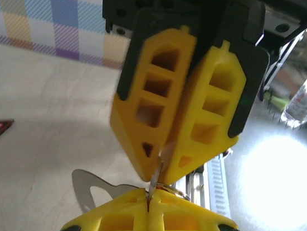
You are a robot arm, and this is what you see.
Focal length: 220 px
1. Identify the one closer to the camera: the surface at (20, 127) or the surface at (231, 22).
The surface at (231, 22).
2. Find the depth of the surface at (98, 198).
39.6 centimeters.
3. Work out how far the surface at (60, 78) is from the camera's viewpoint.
63.4 centimeters.
